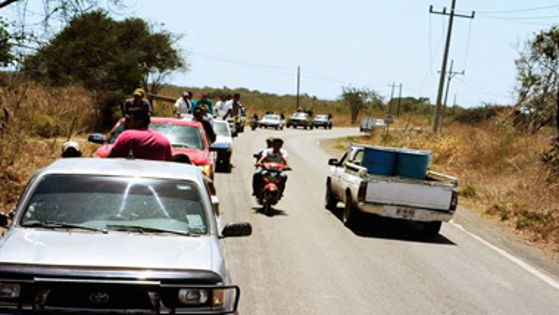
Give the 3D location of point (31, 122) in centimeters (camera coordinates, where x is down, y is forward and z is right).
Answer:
(-107, 2433, -766)

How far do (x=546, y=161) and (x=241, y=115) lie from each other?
1928 cm

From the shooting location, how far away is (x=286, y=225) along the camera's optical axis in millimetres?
13370

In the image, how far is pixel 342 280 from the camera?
9311 mm

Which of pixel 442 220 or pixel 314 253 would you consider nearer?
pixel 314 253

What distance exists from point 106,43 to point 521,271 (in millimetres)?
26418

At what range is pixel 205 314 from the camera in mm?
4843

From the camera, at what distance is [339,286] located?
353 inches

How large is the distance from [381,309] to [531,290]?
2774mm

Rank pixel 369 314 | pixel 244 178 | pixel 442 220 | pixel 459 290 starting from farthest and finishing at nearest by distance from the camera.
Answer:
1. pixel 244 178
2. pixel 442 220
3. pixel 459 290
4. pixel 369 314

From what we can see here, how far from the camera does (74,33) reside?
93.0ft

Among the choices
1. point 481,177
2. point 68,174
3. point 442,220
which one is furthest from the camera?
point 481,177

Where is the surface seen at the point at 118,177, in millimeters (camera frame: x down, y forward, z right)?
(157, 6229, -1277)

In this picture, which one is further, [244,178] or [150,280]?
[244,178]

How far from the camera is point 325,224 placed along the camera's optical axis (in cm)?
1414

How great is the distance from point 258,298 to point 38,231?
10.1ft

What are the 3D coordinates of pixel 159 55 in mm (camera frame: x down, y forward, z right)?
(-7379, 56628, -8650)

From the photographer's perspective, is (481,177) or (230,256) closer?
(230,256)

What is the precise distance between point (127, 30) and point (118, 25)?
2.22 m

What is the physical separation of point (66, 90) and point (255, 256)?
19.3 m

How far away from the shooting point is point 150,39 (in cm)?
5529

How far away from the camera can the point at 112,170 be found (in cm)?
636

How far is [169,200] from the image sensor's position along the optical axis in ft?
20.1
